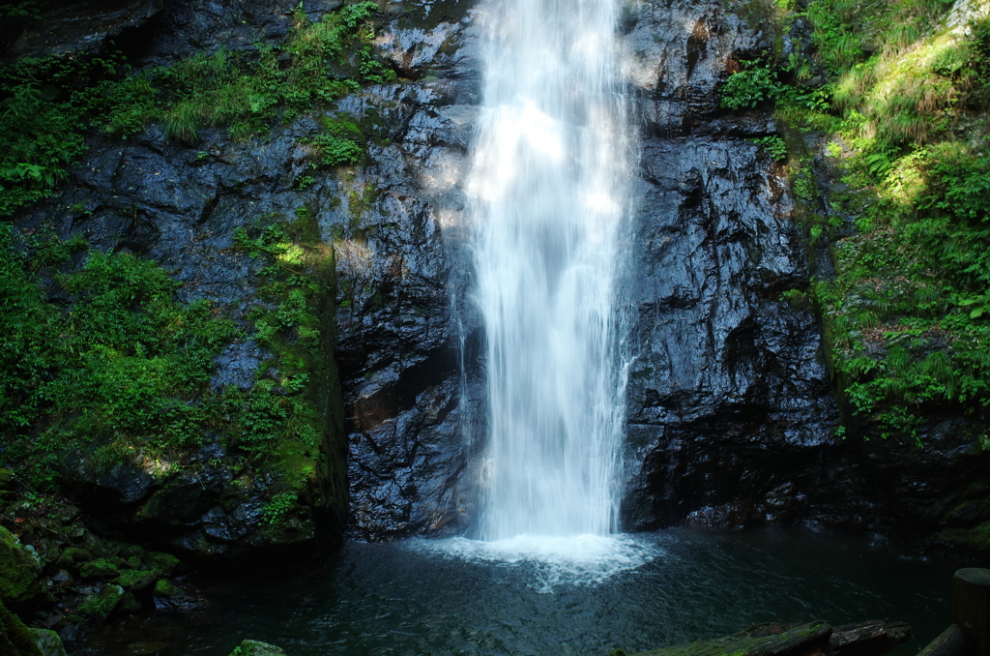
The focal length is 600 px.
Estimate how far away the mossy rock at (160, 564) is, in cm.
628.5
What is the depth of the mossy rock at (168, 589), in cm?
596.9
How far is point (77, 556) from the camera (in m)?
5.848
